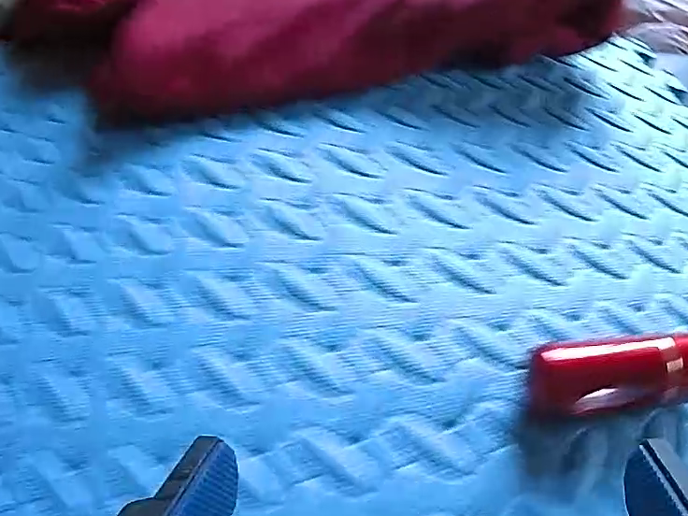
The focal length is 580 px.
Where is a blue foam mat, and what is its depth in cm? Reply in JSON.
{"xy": [341, 287], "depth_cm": 21.3}
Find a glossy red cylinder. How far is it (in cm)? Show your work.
Pixel: (617, 371)
Opposite edges: (617, 338), (623, 412)
Size in the image = sqrt((623 - 617)^2 + (412 - 338)^2) = 74 px
True size ≈ 2.5 cm
Depth = focal length * true size / size in the image = 580 * 2.5 / 74 = 19.6 cm
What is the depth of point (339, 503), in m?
0.163
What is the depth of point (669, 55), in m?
0.459
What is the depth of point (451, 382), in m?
0.195
